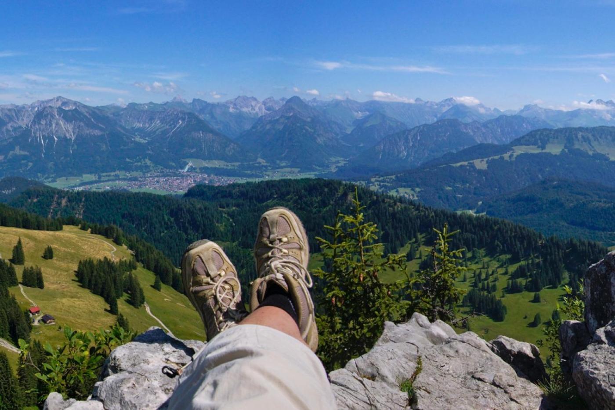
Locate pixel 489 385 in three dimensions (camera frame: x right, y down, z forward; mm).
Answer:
(3085, 3059, 6773)

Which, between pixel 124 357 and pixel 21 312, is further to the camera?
pixel 21 312

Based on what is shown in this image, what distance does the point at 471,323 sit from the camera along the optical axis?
1283 cm

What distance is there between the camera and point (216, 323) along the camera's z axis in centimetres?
788

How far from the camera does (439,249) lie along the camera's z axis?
12969mm

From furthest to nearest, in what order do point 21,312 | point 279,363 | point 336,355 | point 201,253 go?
1. point 21,312
2. point 336,355
3. point 201,253
4. point 279,363

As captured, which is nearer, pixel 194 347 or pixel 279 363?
pixel 279 363

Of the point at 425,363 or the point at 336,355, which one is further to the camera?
the point at 336,355

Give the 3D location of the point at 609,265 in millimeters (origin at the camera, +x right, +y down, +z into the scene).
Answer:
(5799, 1156, 7676)

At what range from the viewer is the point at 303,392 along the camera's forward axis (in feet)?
9.59

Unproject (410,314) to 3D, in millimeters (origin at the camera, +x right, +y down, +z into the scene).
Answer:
(3057, 3245, 11812)

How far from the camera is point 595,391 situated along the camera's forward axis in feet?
18.2

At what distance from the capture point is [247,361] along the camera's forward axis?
9.92 feet

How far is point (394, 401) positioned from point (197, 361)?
13.8 feet

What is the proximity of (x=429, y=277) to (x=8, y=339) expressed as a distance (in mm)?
78862

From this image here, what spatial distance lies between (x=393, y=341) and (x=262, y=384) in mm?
6513

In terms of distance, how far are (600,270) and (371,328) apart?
5.74m

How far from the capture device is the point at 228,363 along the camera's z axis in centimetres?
307

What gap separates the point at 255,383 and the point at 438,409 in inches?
180

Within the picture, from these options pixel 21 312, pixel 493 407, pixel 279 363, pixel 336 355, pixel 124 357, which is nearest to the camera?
pixel 279 363

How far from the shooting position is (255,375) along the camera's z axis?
286cm

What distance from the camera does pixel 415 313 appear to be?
34.3 feet

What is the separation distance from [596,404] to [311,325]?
13.5ft
